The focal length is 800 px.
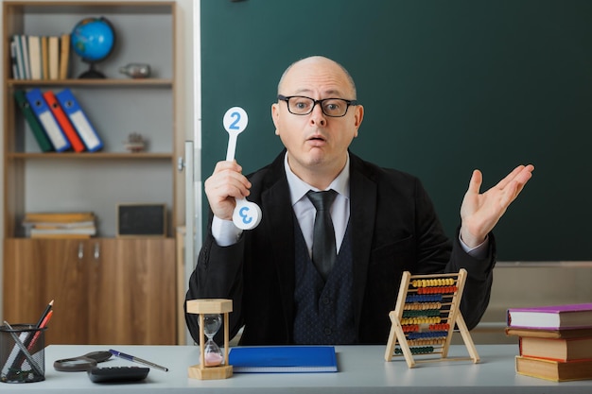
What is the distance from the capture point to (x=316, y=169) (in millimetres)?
2232

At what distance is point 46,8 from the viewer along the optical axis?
16.6 feet

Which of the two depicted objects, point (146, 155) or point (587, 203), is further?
point (146, 155)

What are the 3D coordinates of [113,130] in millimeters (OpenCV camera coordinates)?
(-1170, -423, 5129)

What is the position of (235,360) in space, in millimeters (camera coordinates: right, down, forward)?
(-118, 317, 1556)

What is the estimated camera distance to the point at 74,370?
151 centimetres

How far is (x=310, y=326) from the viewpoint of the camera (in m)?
2.16

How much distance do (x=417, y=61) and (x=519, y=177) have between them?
1258 millimetres

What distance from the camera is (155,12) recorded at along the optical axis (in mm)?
5117

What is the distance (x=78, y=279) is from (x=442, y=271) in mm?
3017

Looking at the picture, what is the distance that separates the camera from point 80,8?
5031 millimetres

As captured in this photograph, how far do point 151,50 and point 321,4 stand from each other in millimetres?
2438

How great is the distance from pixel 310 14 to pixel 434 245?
3.43 ft

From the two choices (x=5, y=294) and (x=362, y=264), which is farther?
(x=5, y=294)

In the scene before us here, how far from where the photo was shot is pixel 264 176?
235 centimetres

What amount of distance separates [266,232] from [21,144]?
11.0 ft

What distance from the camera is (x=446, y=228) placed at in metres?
2.96

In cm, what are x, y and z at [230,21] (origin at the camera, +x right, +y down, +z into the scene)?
(-24, -64, 290)

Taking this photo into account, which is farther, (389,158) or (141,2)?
(141,2)

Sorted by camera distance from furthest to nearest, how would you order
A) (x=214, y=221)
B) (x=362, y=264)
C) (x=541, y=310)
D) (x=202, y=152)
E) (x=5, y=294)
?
(x=5, y=294) > (x=202, y=152) > (x=362, y=264) > (x=214, y=221) > (x=541, y=310)

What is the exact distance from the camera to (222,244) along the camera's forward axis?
1925mm

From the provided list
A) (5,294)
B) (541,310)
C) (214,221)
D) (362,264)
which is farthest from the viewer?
(5,294)

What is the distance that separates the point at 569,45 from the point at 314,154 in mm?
1318
